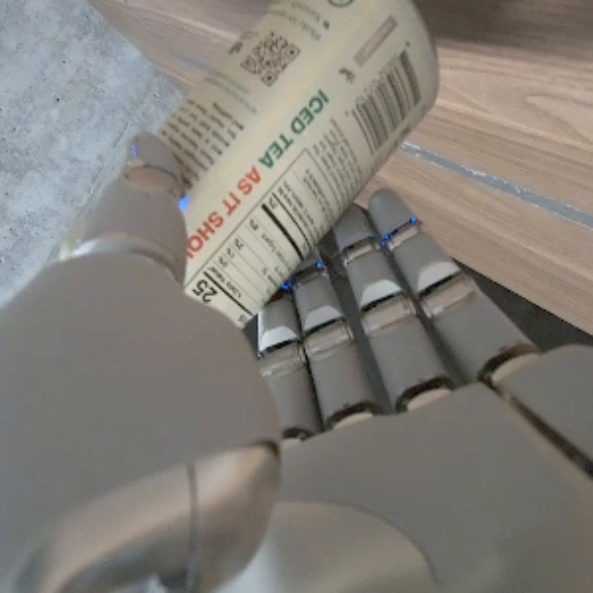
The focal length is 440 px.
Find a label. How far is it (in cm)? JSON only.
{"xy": [284, 131], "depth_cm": 12.1}
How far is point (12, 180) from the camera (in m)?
0.780
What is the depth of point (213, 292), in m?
0.130
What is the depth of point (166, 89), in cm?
86.9
